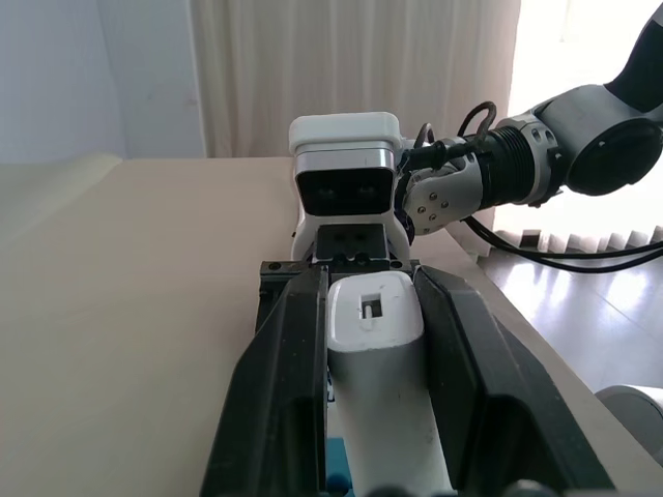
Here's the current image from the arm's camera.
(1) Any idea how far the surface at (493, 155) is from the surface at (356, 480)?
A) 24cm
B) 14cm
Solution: A)
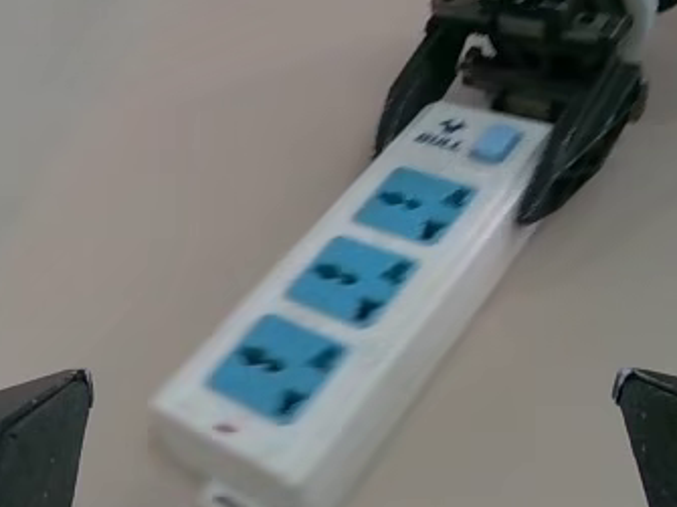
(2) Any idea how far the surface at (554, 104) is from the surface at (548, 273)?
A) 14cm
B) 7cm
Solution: B)
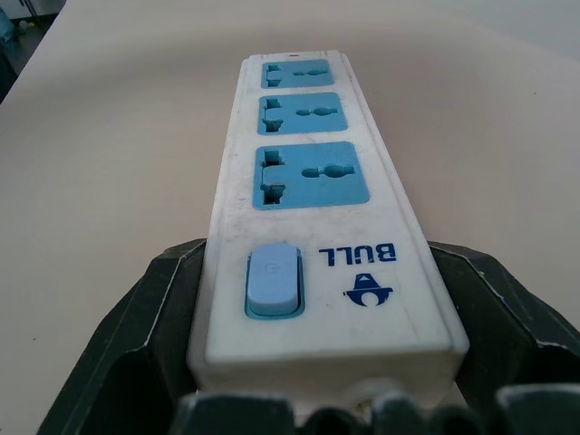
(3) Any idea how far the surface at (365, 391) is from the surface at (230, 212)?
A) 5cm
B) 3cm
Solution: A)
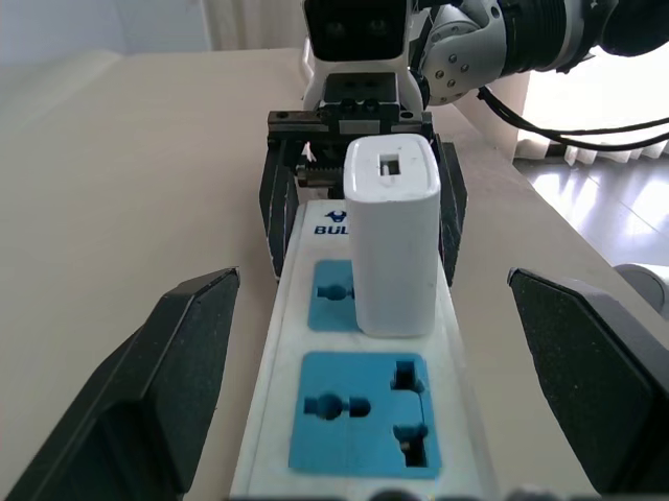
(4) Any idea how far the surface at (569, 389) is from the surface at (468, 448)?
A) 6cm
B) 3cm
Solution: B)
